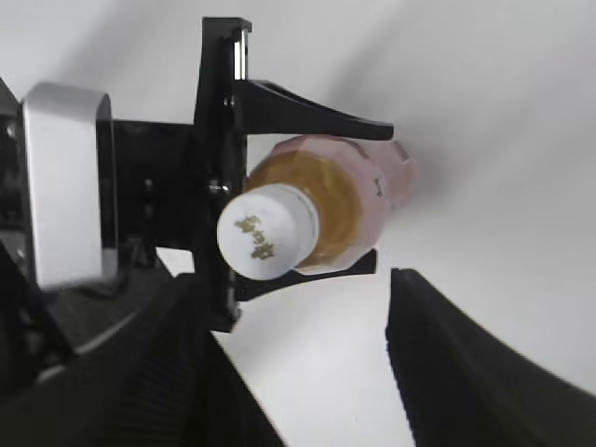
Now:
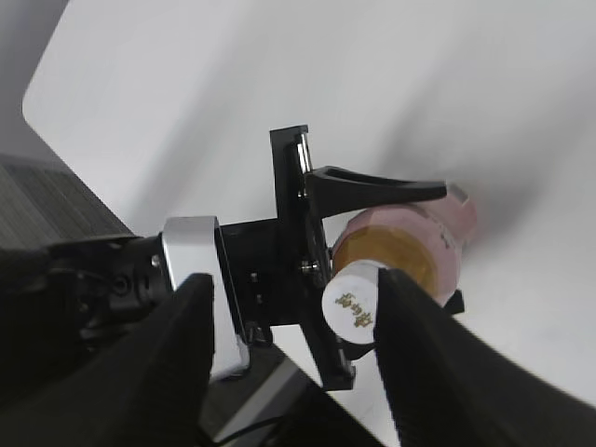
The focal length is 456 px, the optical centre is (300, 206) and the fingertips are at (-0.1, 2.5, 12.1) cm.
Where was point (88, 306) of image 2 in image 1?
out of view
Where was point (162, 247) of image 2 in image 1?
[23, 117]
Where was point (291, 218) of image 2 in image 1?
[209, 127]
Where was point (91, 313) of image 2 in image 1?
out of view
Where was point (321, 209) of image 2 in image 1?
[248, 123]
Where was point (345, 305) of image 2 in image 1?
[245, 230]
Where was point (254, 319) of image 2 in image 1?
[140, 236]
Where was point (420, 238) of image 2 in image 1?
[352, 177]
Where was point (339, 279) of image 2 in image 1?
[245, 198]
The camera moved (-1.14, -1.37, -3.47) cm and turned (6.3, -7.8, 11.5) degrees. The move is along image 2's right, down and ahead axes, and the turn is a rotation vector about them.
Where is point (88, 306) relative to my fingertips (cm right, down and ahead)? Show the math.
In image 1: out of view, so can't triangulate
Estimated depth ≈ 26.8 cm
Right of the camera ≈ -12.3 cm
Down from the camera ≈ 5.8 cm
From the fingertips = (right, down, depth) − fingertips = (-12.3, 5.8, 26.8) − (-0.1, 2.5, 12.1) = (-12.2, 3.3, 14.7) cm
Is that point where the fingertips would close? no
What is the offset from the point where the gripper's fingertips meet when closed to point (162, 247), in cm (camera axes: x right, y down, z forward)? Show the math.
In image 1: (23, 117)
Lens distortion: small
With the camera's turn undone = (23, 117) rotated by (-6.3, 7.8, -11.5) degrees = (97, 219)
Shift in x = 97 − 162 = -65 px
Pixels from centre = 97 − 300 = -203 px
Depth = (focal length × move right − pixels from centre × move ahead) / shift = (456 × (-1.14) − (-203) × (-3.47)) / (-65) = (-519.84 − 704.41) / (-65) = -1224.25 / (-65) = 18.8 cm
Right of the camera = (x − centre x) × depth / focal length = (162 − 300) × 18.8 / 456 = -5.7 cm
Down from the camera = (y − centre y) × depth / focal length = (247 − 206) × 18.8 / 456 = 1.7 cm
From the fingertips = (right, down, depth) − fingertips = (-5.7, 1.7, 18.8) − (-0.1, 2.5, 12.1) = (-5.6, -0.8, 6.7) cm
Is that point where the fingertips would close? no
